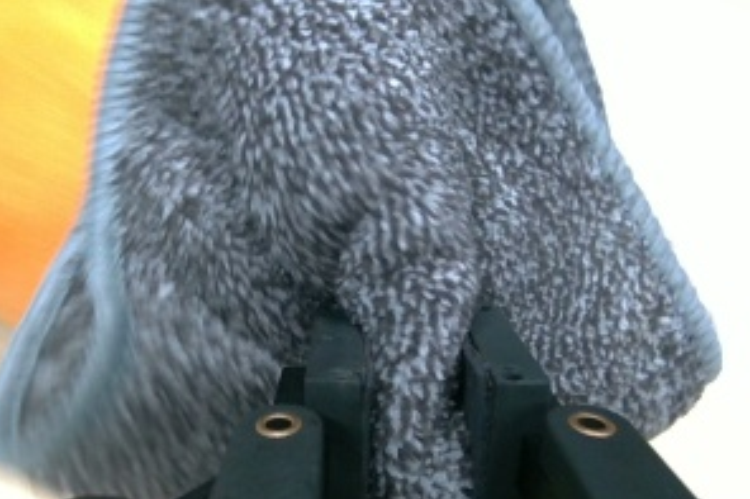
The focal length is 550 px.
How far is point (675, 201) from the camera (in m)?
0.226
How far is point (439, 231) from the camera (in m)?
0.087
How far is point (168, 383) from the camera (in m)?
0.090
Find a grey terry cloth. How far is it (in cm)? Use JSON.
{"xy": [355, 155], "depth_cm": 8.7}
